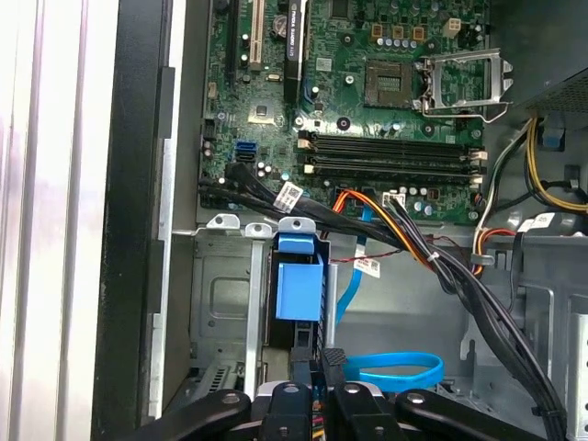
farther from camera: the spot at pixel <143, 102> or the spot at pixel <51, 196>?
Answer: The spot at pixel <51, 196>, by depth.
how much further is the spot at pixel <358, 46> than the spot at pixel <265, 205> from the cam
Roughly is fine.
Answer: Roughly 64mm farther from the camera.
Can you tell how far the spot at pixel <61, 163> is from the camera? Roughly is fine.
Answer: It's 325mm away.
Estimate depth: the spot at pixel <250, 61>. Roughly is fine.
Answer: It's roughly 299mm from the lens.
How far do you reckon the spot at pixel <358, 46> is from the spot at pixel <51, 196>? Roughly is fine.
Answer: Around 303mm.
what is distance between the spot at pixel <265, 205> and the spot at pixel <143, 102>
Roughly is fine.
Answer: About 117mm apart.
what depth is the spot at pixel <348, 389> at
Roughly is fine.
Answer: That's 117mm.
